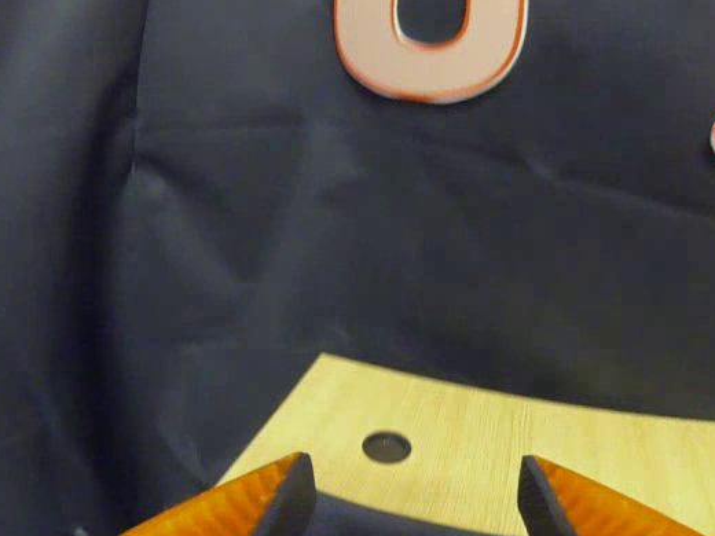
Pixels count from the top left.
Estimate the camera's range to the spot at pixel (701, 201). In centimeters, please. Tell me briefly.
About 35.0 centimeters from the camera.
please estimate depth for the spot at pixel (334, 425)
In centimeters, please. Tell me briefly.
I'd say 51.3 centimeters.
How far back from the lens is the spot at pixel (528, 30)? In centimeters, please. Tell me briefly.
I'd estimate 35.6 centimeters.
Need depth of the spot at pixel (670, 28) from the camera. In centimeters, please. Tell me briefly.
It's 28.3 centimeters away.
